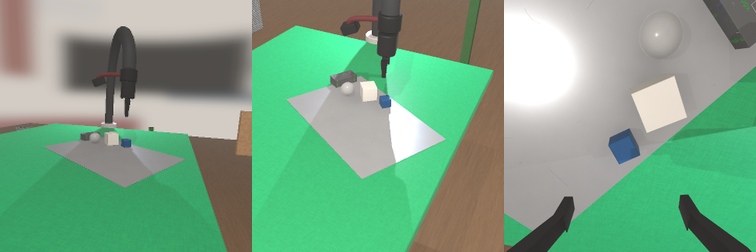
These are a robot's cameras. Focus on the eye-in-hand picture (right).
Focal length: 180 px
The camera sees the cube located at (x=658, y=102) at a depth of 17.0 centimetres.
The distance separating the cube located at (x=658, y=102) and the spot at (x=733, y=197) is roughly 19.7 centimetres.
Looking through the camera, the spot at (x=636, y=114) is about 21.5 centimetres away.
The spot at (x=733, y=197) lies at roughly 26.1 centimetres from the camera.
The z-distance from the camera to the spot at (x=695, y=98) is 21.2 centimetres.
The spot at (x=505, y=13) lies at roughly 17.8 centimetres from the camera.
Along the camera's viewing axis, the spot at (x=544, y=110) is 21.0 centimetres out.
